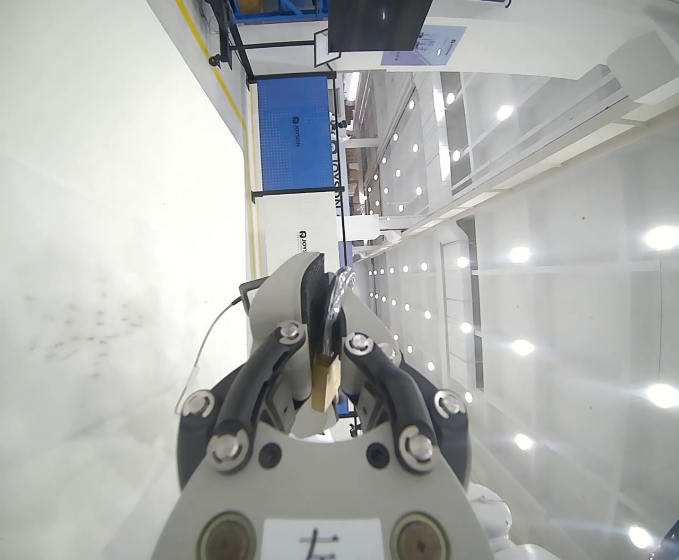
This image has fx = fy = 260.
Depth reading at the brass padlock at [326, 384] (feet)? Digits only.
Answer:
0.4
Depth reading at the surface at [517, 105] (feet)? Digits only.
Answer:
13.7
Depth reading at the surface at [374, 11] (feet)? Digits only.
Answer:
6.5
